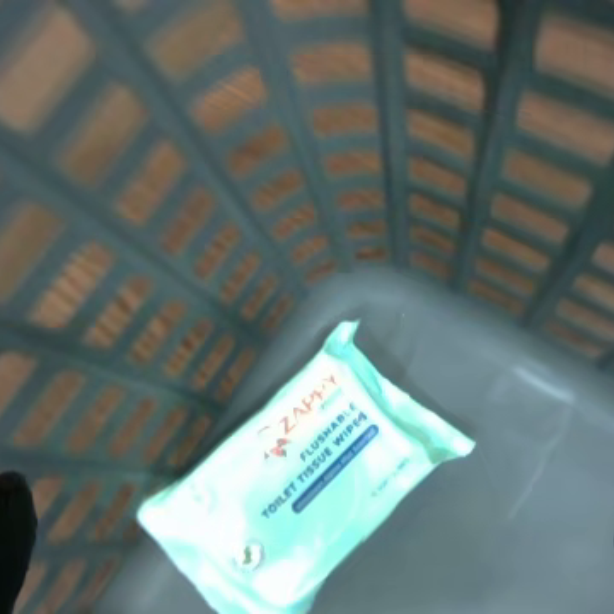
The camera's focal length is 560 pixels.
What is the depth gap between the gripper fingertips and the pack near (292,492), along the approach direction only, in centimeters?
About 11.3 cm.

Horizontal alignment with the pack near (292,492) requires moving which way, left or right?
Left, judging by the image.

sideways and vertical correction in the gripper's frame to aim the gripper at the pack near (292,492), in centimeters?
The gripper should go 1.0 cm to the left and 10.8 cm down.

